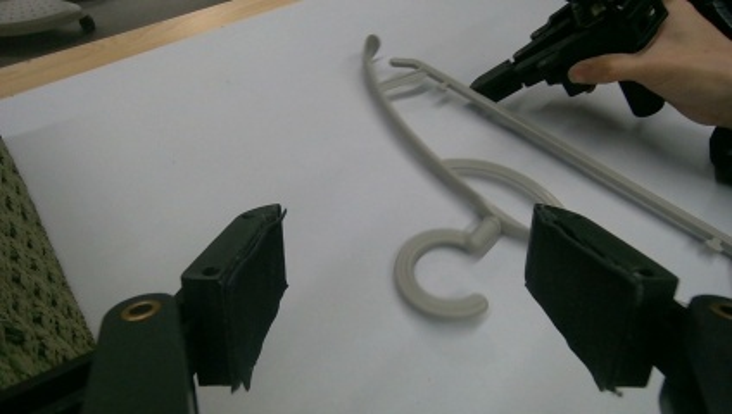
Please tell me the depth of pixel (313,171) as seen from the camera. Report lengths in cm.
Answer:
about 28.2 cm
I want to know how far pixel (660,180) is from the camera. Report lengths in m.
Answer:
about 0.294 m
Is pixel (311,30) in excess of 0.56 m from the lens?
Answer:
no
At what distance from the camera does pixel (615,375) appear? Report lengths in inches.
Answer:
about 2.8 in
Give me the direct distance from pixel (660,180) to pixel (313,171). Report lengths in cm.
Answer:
about 27.2 cm
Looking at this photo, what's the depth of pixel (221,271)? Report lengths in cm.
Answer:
about 6.8 cm
